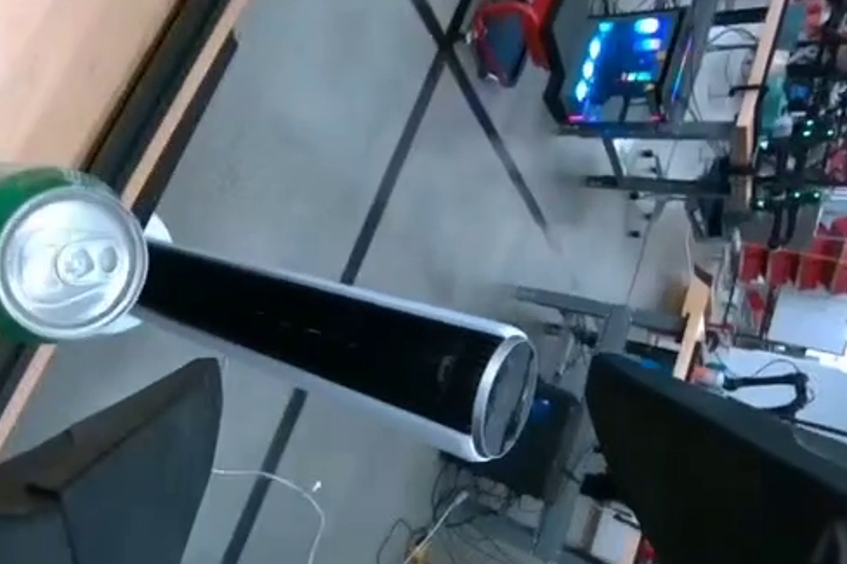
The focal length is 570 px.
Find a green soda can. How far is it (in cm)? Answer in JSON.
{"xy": [14, 236], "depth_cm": 18.6}
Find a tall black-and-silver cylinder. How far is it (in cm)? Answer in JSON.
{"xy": [424, 363], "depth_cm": 67.8}
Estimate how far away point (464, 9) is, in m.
2.043
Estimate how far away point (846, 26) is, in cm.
266.5
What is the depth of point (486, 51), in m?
2.056
